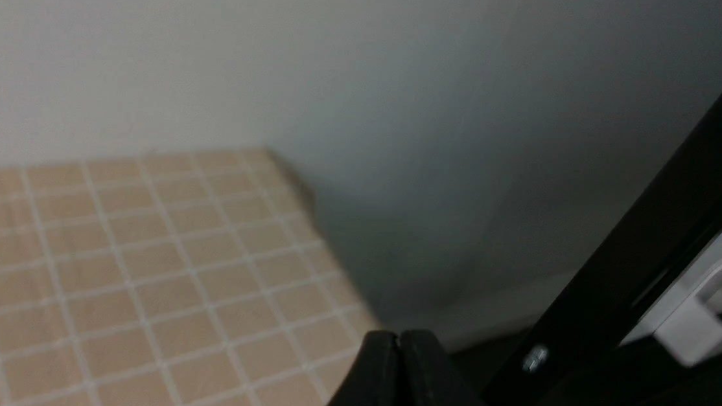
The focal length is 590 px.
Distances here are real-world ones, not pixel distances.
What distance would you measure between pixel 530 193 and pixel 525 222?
8.6cm

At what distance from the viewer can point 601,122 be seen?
92.1 cm

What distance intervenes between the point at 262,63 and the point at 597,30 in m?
0.443

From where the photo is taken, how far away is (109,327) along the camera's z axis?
0.414 m

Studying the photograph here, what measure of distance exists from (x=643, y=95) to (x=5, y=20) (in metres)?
0.852

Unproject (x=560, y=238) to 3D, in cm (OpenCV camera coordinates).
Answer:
(40.1, 7.2, 116.7)

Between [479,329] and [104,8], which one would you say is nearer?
[104,8]

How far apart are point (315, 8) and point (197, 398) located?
34.9 cm

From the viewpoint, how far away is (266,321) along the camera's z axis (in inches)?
17.60

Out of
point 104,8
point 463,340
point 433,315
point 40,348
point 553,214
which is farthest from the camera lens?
point 463,340

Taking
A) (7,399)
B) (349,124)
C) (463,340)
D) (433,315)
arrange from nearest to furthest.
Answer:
(7,399), (349,124), (433,315), (463,340)

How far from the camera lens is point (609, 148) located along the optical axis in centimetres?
99.4

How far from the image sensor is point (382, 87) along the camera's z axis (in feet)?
2.126

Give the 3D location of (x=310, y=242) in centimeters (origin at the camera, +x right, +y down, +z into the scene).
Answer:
(-4.5, 3.5, 51.6)

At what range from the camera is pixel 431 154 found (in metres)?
0.774

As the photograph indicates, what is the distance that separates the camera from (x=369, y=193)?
77.3cm

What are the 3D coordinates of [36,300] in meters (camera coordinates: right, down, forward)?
(-0.225, 0.068, 0.416)

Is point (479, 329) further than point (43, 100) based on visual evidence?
Yes

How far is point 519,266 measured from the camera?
1.170 meters

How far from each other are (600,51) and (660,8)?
0.094 meters

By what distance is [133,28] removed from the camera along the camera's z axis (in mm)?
484

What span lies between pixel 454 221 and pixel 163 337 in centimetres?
58.8

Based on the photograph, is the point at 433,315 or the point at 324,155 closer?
the point at 324,155
